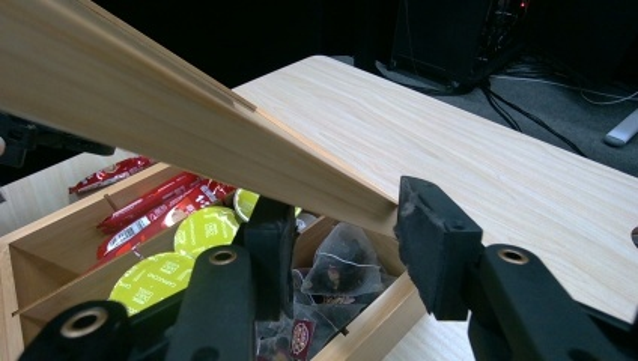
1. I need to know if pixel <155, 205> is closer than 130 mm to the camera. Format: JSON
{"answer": false}
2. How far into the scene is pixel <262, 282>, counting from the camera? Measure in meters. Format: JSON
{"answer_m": 0.076}
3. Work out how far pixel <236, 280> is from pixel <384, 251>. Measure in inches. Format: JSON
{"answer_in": 7.7}
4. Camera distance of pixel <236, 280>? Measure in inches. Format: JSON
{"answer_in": 2.4}
